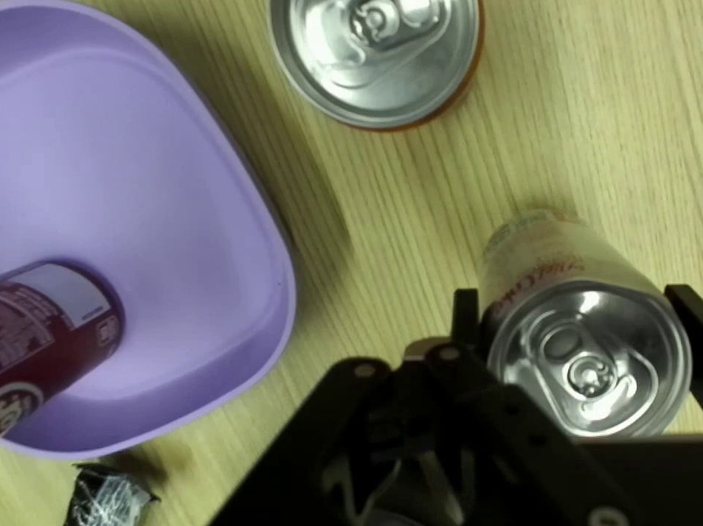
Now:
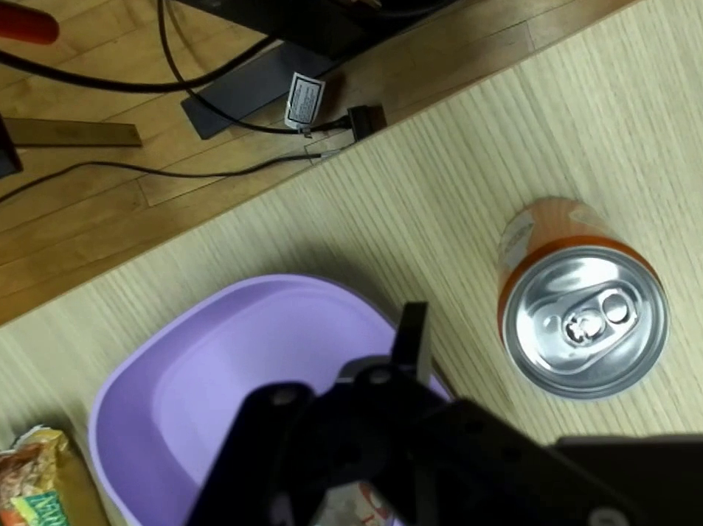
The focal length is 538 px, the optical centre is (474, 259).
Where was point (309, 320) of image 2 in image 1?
[111, 92]
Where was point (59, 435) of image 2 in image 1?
out of view
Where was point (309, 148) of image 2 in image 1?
hidden
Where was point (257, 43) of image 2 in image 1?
out of view
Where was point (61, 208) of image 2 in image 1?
out of view
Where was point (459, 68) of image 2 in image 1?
out of view
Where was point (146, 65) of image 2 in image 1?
out of view
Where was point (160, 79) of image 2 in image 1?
out of view
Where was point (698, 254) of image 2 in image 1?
[574, 84]
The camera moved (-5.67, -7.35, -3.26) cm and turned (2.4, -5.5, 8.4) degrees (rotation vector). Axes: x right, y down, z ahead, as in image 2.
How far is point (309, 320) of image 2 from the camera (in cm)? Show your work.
Same point in image 1: (111, 92)
Lens distortion: small
Corrected for the turn = (111, 92) rotated by (-2.4, 5.5, -8.4) degrees = (168, 172)
Parallax in y = 172 - 320 = -148 px
Pixels from centre = 172 - 259 = -87 px
Depth = (focal length × move down - pixels from centre × move ahead) / parallax = (538 × (-7.35) - (-87) × (-3.26)) / (-148) = (-3954.3 - 283.62) / (-148) = -4237.92 / (-148) = 28.6 cm
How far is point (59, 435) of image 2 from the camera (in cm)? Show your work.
Same point in image 1: out of view, so can't triangulate
Depth by eye ≈ 30.0 cm
